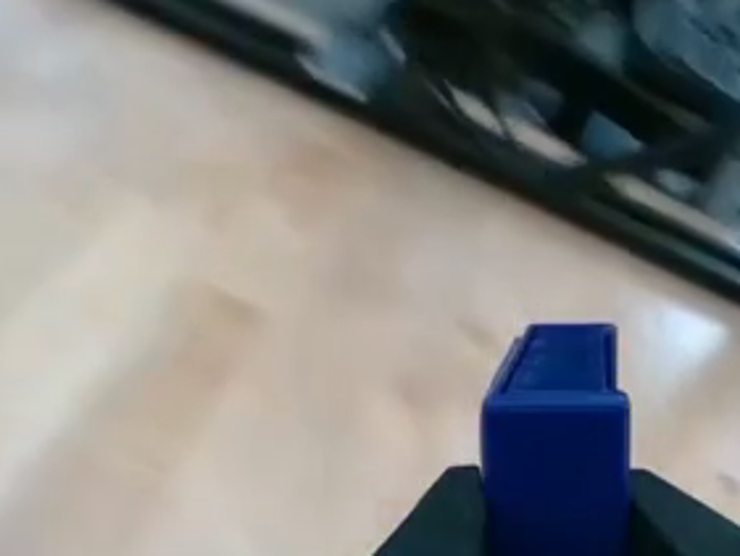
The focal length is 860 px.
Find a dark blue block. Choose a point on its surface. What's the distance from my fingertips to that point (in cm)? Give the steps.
Where the fingertips would meet: at (547, 499), depth ≈ 11.0 cm
Dark blue block: at (556, 407), depth ≈ 9.3 cm
Forward = object depth − fingertip depth = 9.3 − 11.0 = -1.7 cm
Right of the fingertips ≈ 0.0 cm
Down from the fingertips ≈ -1.3 cm
Total distance = √(forward² + right² + down²) = √((-1.7)² + 0.0² + (-1.3)²) = 2.1 cm
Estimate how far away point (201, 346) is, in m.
0.404
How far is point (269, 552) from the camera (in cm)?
33.2
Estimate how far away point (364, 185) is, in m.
0.602
